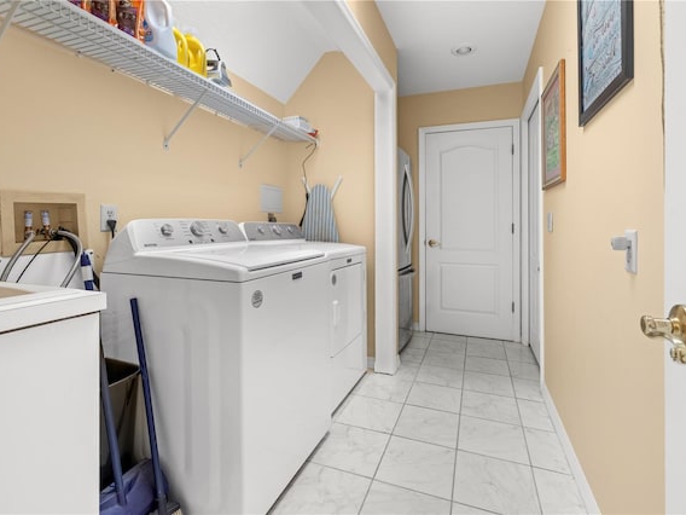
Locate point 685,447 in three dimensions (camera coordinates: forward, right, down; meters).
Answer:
(0.49, 0.47, 0.26)

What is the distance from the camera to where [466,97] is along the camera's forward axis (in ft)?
11.7

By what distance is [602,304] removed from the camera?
1.27 meters

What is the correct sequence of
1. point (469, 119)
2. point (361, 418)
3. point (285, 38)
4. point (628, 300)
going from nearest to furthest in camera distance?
1. point (628, 300)
2. point (361, 418)
3. point (285, 38)
4. point (469, 119)

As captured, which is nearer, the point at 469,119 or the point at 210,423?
the point at 210,423

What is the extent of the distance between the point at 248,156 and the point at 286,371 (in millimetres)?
1561

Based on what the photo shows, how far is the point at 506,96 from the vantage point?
3.43 metres

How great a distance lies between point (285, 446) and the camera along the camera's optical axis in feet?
4.89

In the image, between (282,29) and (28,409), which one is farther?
(282,29)

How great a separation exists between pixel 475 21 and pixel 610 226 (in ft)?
6.53

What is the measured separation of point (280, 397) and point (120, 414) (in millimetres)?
608

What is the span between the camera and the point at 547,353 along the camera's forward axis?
2.26 m

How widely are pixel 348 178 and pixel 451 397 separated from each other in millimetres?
1714

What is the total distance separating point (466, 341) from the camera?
3.50 m

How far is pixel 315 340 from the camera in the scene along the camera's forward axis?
1724mm

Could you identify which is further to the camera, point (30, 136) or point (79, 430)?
point (30, 136)

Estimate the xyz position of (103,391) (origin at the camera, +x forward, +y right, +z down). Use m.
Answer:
(1.21, -0.78, 0.43)

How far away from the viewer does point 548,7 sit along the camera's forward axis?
6.99ft

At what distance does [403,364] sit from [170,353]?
2.01 metres

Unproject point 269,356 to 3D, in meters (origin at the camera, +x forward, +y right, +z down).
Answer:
(1.37, -0.27, 0.37)

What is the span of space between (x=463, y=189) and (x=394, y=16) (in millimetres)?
1735

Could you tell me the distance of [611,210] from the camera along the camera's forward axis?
45.8 inches

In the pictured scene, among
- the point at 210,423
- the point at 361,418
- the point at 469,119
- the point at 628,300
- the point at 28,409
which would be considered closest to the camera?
the point at 28,409
